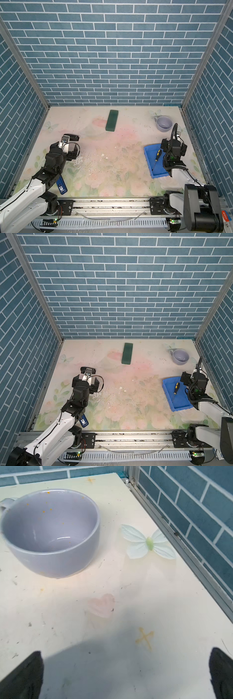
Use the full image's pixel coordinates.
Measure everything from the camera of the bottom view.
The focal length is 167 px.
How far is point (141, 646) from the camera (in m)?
0.200
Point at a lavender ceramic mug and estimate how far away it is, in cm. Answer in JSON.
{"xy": [51, 536], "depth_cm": 26.7}
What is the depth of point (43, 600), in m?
0.224
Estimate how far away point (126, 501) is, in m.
0.376
